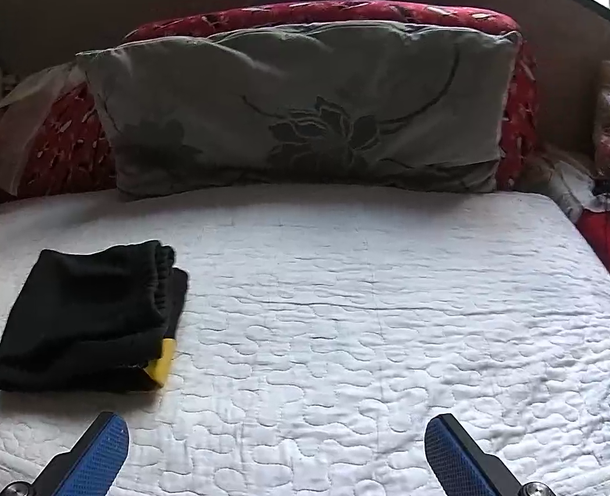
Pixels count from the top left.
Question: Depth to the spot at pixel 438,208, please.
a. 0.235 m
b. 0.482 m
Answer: b

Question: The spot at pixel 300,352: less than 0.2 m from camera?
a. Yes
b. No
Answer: b

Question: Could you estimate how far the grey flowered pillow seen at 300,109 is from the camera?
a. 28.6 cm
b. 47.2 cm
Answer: b

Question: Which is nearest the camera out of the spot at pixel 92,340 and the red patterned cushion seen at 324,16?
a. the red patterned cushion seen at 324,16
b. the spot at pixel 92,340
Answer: b

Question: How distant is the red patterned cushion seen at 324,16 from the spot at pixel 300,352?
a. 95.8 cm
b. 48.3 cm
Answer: b

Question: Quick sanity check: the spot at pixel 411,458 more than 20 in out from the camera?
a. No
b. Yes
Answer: a

